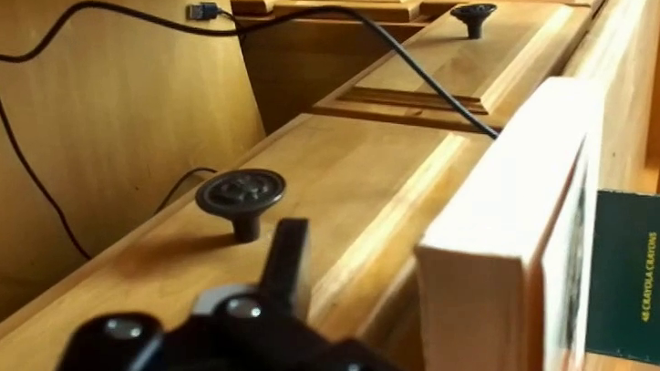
what is distance of the point at column 295, row 122 to the camera Answer: 346 millimeters
Compute the depth of the point at column 91, row 300 in camera coordinates. Answer: 213 millimeters
How far is the point at column 91, row 300 located from the point at column 203, row 285? Answer: 35 millimeters
Please compare the point at column 208, row 209 and the point at column 56, row 269 and say which is nearer to the camera. Answer: the point at column 208, row 209
